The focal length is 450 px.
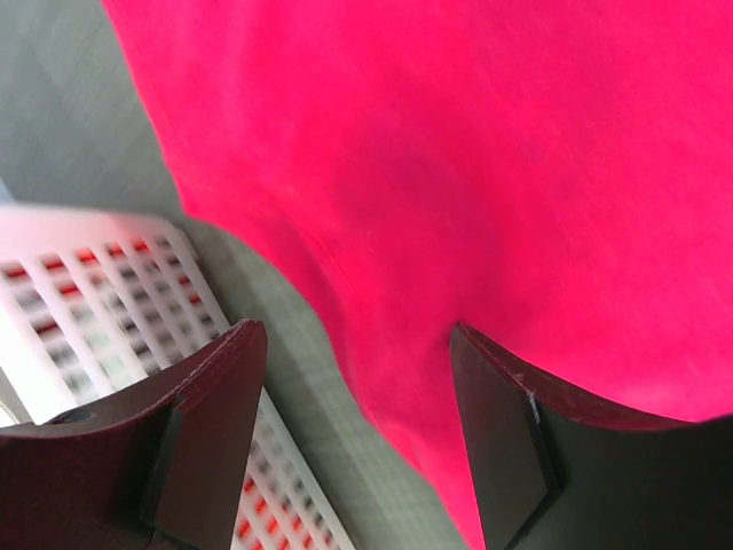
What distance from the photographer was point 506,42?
0.133 m

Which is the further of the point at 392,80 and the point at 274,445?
the point at 274,445

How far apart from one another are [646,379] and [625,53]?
97mm

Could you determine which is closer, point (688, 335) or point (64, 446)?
point (64, 446)

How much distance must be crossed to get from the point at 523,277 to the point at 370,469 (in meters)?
0.138

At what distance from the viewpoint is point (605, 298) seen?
0.141 metres

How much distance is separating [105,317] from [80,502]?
0.131 metres

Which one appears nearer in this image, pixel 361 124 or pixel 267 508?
pixel 361 124

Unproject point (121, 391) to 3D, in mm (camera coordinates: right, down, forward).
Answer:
(-48, 22, 88)

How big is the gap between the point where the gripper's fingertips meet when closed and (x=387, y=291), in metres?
0.025

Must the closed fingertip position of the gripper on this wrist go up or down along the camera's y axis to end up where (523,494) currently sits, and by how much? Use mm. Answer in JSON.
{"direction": "down", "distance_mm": 22}

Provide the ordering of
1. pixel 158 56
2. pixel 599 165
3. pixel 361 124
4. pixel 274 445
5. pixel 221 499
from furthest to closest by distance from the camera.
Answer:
1. pixel 274 445
2. pixel 158 56
3. pixel 361 124
4. pixel 599 165
5. pixel 221 499

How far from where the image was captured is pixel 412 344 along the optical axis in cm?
16.7

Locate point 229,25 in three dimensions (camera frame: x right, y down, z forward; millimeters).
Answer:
(-53, -97, 172)

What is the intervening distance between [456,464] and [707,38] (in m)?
0.156

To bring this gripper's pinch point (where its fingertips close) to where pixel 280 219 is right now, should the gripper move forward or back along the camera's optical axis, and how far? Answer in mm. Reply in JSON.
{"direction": "forward", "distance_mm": 34}

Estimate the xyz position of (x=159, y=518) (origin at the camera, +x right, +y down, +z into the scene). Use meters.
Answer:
(-0.034, 0.039, 0.072)

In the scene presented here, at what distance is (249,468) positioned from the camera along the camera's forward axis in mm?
199

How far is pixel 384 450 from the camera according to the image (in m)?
0.222

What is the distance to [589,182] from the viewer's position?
13.5 cm

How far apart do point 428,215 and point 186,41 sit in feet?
0.413

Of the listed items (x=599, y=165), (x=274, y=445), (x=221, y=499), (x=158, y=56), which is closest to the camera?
(x=221, y=499)

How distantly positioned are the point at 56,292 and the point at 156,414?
4.43 inches

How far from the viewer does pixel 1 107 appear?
282 mm

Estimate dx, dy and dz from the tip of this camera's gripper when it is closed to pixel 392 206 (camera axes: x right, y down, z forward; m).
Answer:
(0.012, -0.044, 0.013)

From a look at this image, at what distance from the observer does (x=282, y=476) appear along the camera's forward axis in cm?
21.5

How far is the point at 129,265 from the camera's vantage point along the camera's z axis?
0.191 metres
